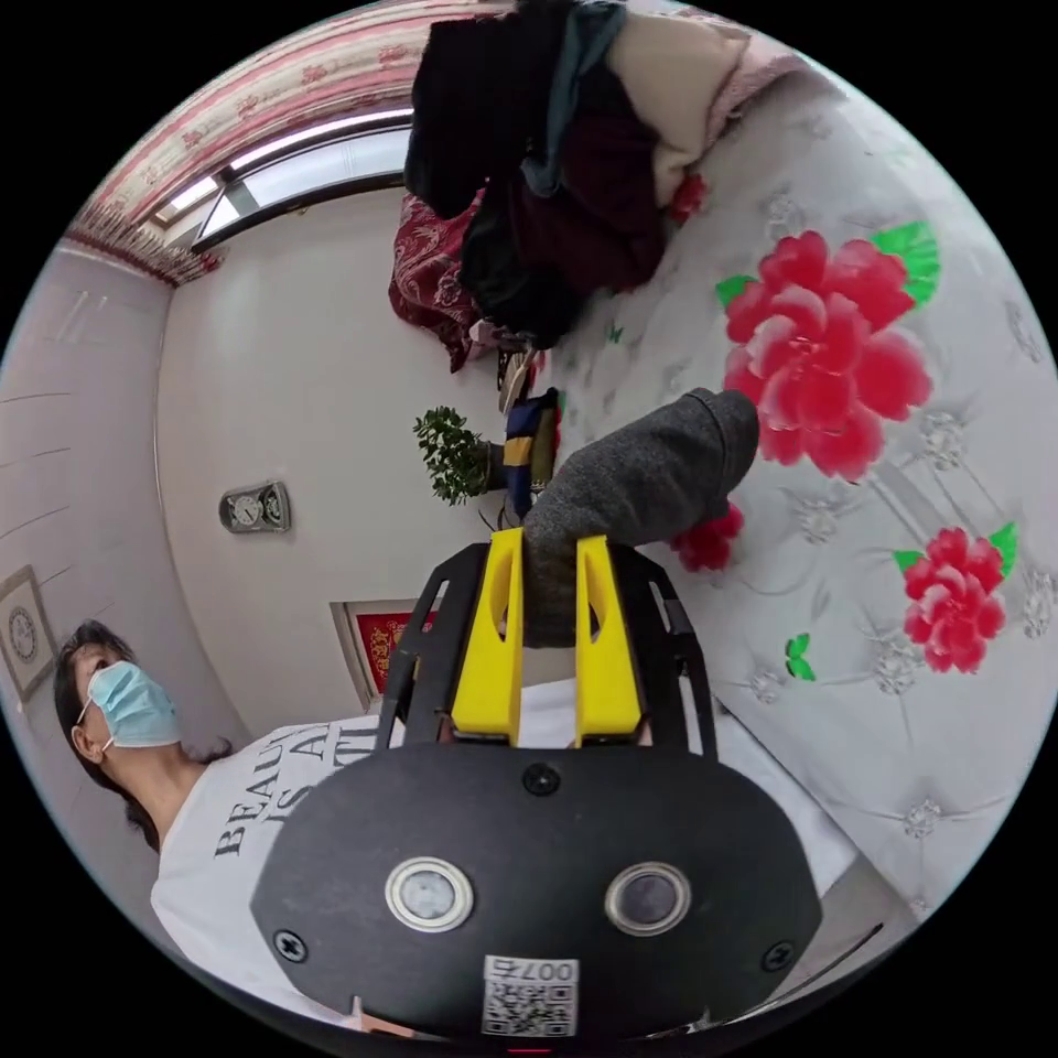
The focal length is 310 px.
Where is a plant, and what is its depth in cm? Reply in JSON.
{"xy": [457, 461], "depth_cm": 138.5}
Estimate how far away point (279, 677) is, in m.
2.03
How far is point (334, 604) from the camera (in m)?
2.02
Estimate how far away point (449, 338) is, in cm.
155.9
